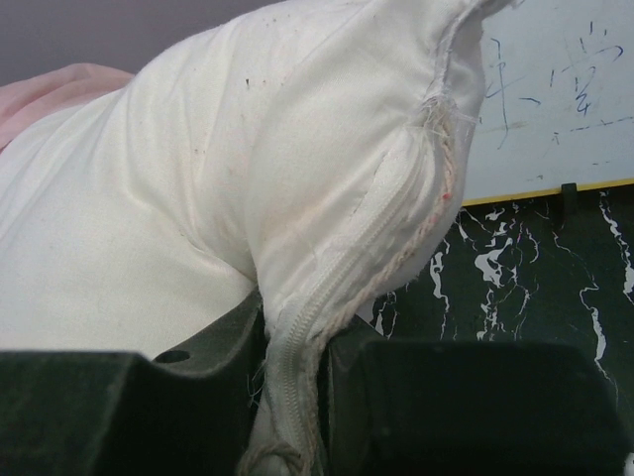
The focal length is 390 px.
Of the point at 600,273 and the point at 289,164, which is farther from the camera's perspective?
the point at 600,273

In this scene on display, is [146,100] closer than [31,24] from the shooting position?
Yes

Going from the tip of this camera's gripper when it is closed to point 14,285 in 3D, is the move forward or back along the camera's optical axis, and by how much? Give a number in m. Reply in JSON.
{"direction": "forward", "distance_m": 0.026}

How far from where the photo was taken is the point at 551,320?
363 mm

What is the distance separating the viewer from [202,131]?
140 millimetres

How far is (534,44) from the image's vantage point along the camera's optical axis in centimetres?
38.6

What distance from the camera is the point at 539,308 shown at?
1.215ft

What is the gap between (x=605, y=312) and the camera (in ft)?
1.166

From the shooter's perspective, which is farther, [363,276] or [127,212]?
[127,212]

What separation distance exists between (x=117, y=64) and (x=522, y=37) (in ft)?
1.977

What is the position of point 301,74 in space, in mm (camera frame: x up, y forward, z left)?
(48, 113, 5)

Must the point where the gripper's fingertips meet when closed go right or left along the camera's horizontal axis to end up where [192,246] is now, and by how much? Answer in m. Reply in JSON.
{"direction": "left", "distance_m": 0.038}

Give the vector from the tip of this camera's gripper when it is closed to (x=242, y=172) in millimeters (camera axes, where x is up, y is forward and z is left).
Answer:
(39, -26, 16)

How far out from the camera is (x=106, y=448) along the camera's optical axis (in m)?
0.029

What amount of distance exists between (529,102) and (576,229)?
139mm

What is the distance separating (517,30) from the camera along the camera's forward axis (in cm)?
38.7

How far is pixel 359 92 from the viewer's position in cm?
10.7

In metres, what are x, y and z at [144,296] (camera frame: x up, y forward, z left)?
(-0.020, 0.144, 0.064)

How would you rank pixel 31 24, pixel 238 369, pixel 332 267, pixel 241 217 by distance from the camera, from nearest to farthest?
pixel 238 369
pixel 332 267
pixel 241 217
pixel 31 24

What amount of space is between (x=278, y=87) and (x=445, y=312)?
1.072 ft

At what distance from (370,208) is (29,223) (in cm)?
17.6

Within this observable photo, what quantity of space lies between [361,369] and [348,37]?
0.100m

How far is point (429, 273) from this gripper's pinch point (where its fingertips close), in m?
0.292

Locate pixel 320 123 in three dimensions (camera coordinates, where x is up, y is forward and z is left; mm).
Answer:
(32, 107, -1)

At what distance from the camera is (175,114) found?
15.2 centimetres

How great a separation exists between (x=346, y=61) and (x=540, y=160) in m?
0.361

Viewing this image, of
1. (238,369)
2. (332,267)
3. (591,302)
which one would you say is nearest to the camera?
(238,369)
